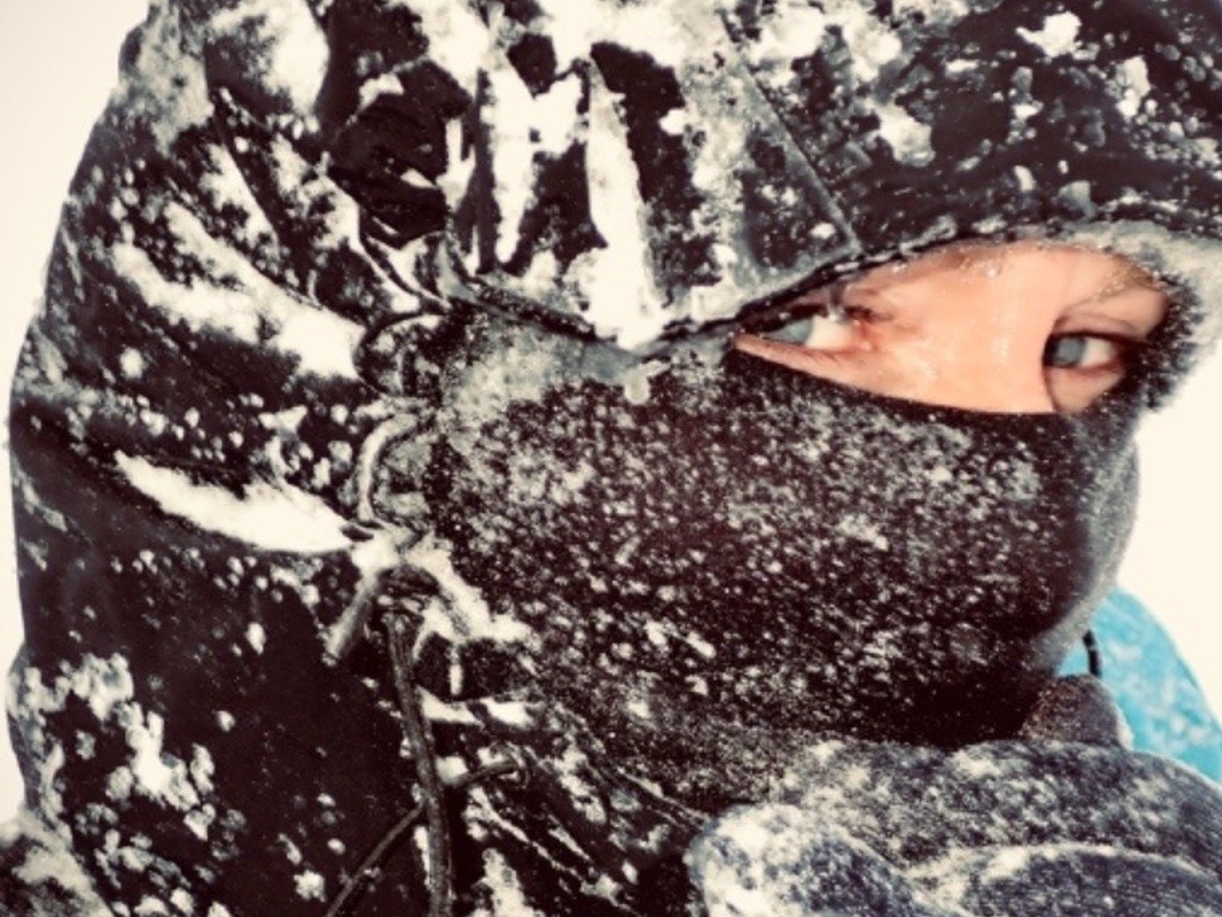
lens-to-face mask at pixel (769, 552) distance: 29.7 centimeters
the black cord loop at pixel (385, 848) depth value: 31.8 centimeters
